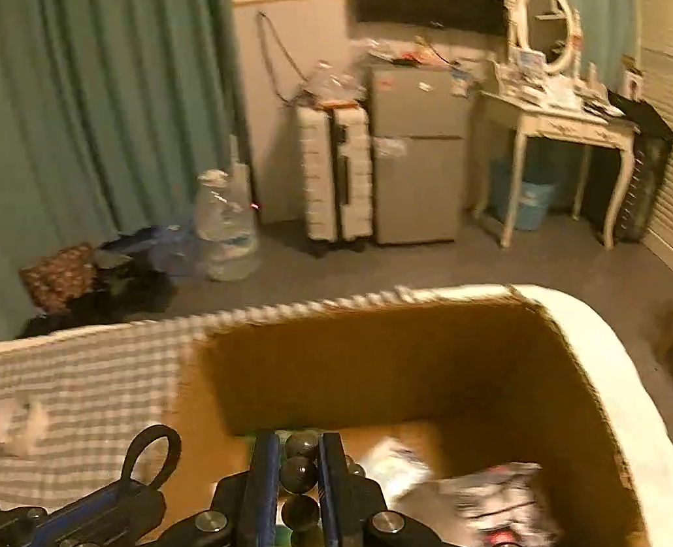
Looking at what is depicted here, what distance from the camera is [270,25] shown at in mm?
1556

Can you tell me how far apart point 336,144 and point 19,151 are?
131.4cm

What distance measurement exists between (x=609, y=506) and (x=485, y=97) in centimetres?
185.2

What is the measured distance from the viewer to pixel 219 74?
1673 millimetres

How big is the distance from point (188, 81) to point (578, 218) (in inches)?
85.27

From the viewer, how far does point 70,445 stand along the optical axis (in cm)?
34.0

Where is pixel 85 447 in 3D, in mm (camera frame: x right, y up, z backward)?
(-266, -178, -338)

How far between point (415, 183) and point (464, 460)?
1.42 meters

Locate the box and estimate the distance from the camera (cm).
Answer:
[428,346], 29.6 cm

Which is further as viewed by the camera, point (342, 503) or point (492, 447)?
point (492, 447)

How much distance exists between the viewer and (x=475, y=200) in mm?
1963

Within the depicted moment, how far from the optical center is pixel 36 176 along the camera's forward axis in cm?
137.5

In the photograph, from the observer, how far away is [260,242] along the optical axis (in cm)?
186.2

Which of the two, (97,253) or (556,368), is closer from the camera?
(556,368)

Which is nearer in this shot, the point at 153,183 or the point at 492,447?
the point at 492,447

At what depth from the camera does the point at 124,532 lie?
10.0 centimetres

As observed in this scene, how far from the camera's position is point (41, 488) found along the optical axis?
293mm

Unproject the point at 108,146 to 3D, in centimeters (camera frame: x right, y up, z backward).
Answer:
(-111.6, 68.8, -173.5)

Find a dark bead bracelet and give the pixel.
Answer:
(301, 476)
